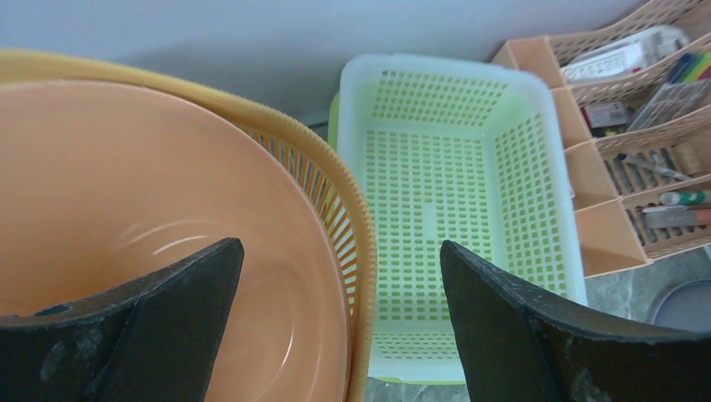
Measured from the camera, the smooth peach liner at (127, 193) is 19.8cm away.
When the surface at (414, 180) and the surface at (99, 249) are compared by camera distance, the farther is the surface at (414, 180).
The depth at the surface at (171, 79) is 17.6cm.
Relative to the camera, the surface at (478, 239) is deeper than the surface at (137, 124) by 29.7cm.
The range from the camera to the surface at (123, 128) is 18.0cm.
